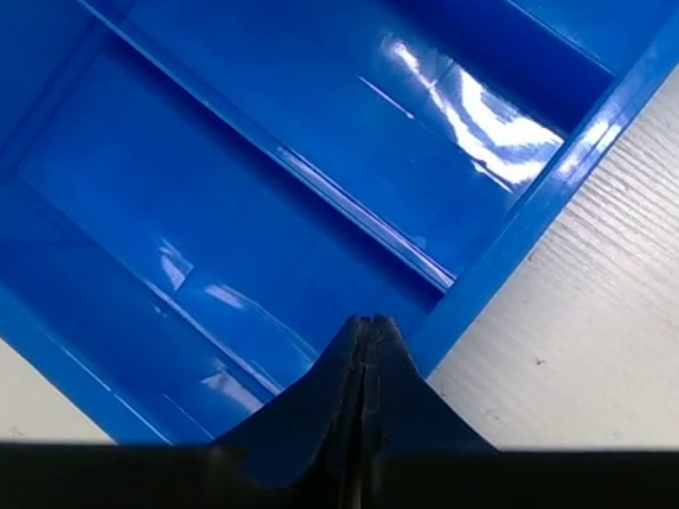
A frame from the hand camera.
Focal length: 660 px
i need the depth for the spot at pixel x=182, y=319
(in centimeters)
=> 27.6
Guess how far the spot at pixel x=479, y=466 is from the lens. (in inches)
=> 1.3
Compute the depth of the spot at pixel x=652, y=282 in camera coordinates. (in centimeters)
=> 24.1
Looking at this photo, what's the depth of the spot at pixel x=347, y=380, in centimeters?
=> 10.6
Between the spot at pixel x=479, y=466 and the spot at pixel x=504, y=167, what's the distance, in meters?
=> 0.230
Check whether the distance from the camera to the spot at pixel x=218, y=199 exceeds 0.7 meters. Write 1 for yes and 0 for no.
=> 0
